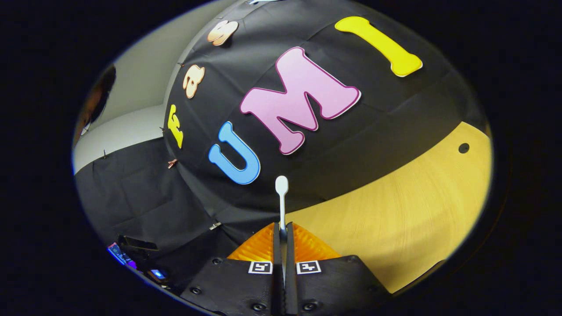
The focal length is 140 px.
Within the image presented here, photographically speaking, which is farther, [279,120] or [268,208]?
[268,208]

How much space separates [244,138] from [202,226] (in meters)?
0.814

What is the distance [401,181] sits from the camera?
0.335m

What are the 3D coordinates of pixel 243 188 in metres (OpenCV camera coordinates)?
(-0.205, 0.167, 0.738)

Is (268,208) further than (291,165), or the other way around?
(268,208)

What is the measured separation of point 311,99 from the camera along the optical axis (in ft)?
1.273

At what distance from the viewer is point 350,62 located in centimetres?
27.6

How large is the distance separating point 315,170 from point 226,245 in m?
0.960

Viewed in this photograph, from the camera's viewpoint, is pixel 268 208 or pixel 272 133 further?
pixel 268 208

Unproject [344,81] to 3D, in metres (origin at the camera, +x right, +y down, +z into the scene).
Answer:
(0.181, -0.262, 0.319)

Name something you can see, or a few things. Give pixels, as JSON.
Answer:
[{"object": "toothbrush", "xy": [281, 199]}]

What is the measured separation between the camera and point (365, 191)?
0.457 m

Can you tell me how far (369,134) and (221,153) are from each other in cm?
65.8

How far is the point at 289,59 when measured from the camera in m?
0.341

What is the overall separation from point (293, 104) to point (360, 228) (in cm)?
47.3

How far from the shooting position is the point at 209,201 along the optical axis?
922 mm

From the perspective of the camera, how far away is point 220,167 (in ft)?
2.396

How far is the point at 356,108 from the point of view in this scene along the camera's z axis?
1.137 feet
